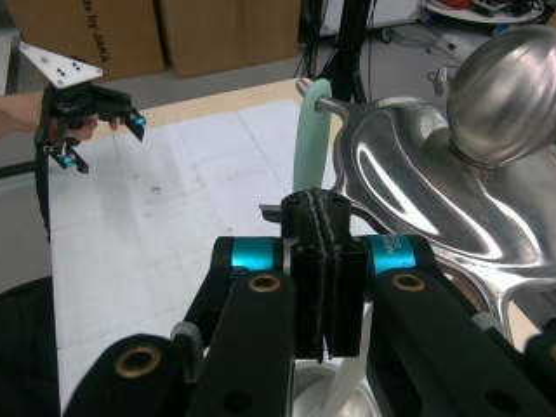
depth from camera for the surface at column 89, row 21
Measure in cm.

About 176.1 centimetres from the camera.

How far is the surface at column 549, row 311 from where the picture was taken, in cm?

Roughly 121.1 centimetres from the viewpoint.

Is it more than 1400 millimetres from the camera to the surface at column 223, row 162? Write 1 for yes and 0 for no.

0

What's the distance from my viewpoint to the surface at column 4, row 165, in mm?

1528 millimetres, roughly.

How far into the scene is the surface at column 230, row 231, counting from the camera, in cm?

Roughly 58.7 centimetres.

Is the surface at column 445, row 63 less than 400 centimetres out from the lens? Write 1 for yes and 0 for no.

1

